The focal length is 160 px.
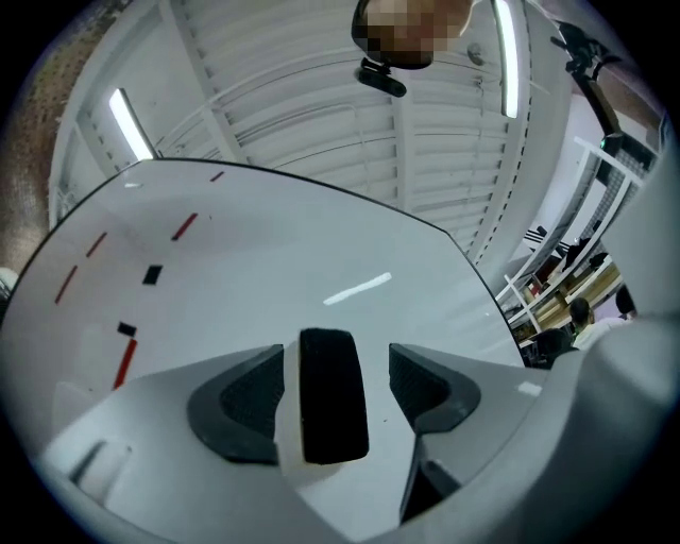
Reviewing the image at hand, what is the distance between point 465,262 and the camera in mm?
500

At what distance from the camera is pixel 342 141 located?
50.17 inches

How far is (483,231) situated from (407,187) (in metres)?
1.919

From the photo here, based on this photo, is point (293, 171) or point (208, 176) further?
point (293, 171)

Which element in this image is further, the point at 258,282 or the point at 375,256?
the point at 375,256

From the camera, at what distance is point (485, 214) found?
202.0 cm

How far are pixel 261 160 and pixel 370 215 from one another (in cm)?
154.3

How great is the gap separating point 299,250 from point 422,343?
0.233m

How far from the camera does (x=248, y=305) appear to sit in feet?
0.530

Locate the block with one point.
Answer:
(333,395)

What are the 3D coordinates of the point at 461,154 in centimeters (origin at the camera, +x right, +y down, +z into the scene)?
(141.7, -134.7, 134.7)

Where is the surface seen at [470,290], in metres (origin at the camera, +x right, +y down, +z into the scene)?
(0.364, 0.056, 0.373)

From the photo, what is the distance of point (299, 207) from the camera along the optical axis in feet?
1.043

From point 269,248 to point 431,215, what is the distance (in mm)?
2398

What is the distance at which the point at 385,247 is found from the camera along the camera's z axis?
0.338 metres

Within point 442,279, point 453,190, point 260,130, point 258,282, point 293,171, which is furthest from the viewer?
point 453,190

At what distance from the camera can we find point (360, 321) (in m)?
0.201

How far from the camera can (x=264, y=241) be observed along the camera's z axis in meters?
0.227
